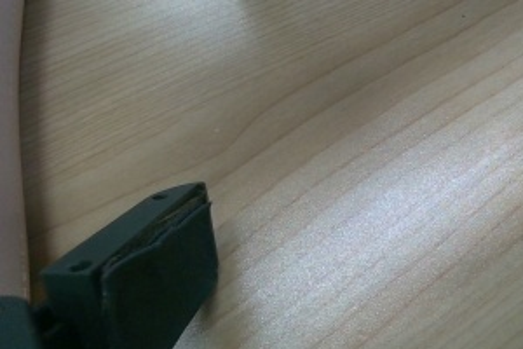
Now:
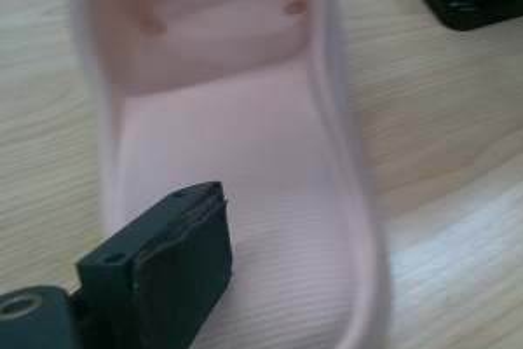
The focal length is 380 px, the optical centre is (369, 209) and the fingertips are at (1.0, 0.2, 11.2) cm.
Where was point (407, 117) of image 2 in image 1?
[134, 93]
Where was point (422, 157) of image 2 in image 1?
[148, 153]
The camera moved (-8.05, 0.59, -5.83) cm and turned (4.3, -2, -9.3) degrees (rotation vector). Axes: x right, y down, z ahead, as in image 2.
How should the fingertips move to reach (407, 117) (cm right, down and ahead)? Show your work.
Match in image 1: (134, 93)
Lens distortion: small
Corrected for the turn = (134, 93) rotated by (-4.3, 2, 9.3) degrees = (175, 92)
Parallax in x = 175 - 407 = -232 px
Pixels from centre = 175 - 369 = -194 px
Depth = (focal length * move right - pixels from centre * move ahead) / parallax = (380 * (-8.05) - (-194) * (-5.83)) / (-232) = (-3059 - 1131.02) / (-232) = -4190.02 / (-232) = 18.1 cm
Right of the camera = (x - centre x) * depth / focal length = (407 - 369) * 18.1 / 380 = 1.8 cm
Down from the camera = (y - centre y) * depth / focal length = (117 - 209) * 18.1 / 380 = -4.4 cm
From the fingertips = (right, down, depth) - fingertips = (1.8, -4.4, 18.1) - (1.0, 0.2, 11.2) = (0.8, -4.6, 6.9) cm
If I closed now, would that point be between the fingertips? no
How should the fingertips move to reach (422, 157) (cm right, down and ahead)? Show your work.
Match in image 1: (148, 153)
Lens distortion: small
Corrected for the turn = (148, 153) rotated by (-4.3, 2, 9.3) degrees = (177, 150)
Parallax in x = 177 - 422 = -245 px
Pixels from centre = 177 - 369 = -192 px
Depth = (focal length * move right - pixels from centre * move ahead) / parallax = (380 * (-8.05) - (-192) * (-5.83)) / (-245) = (-3059 - 1119.36) / (-245) = -4178.36 / (-245) = 17.1 cm
Right of the camera = (x - centre x) * depth / focal length = (422 - 369) * 17.1 / 380 = 2.4 cm
Down from the camera = (y - centre y) * depth / focal length = (157 - 209) * 17.1 / 380 = -2.3 cm
From the fingertips = (right, down, depth) - fingertips = (2.4, -2.3, 17.1) - (1.0, 0.2, 11.2) = (1.4, -2.5, 5.9) cm
If I closed now, would that point be between the fingertips? no
